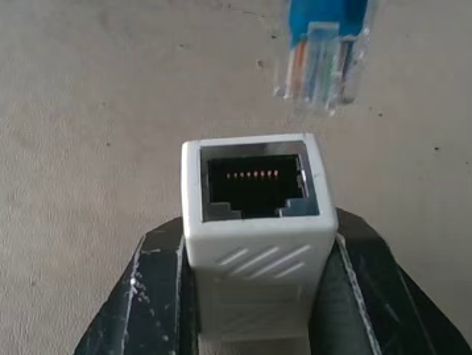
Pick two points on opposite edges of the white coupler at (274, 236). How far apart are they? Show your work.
Real size ≈ 2.0 cm
Edge pixels: (185, 242), (335, 232)
Apparent size = √((335 - 185)² + (242 - 232)²) = 150 px
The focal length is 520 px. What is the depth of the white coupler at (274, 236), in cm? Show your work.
Depth = focal length · real size / apparent size = 520 · 2.0 / 150 = 6.9 cm
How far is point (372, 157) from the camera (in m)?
0.123
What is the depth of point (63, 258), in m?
0.106
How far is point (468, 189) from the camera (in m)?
0.119
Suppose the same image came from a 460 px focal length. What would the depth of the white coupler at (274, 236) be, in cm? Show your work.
Depth = focal length · real size / apparent size = 460 · 2.0 / 150 = 6.1 cm
